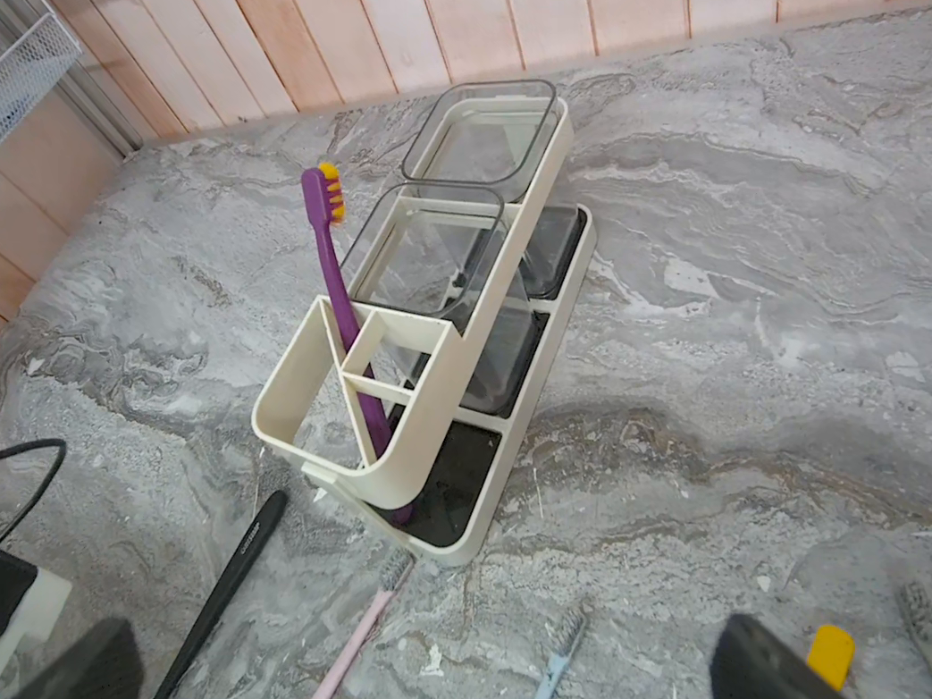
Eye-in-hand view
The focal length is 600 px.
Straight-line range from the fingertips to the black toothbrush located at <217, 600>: 32.2 centimeters.
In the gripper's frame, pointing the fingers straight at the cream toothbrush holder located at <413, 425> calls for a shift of 0.9 centimeters left and 6.4 centimeters down.
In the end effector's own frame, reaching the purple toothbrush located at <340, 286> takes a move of 4.5 centimeters left, 3.0 centimeters down and 19.9 centimeters forward.
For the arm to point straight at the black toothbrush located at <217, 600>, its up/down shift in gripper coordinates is 22.3 centimeters down.
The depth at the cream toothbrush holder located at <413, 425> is 25.1 centimeters.
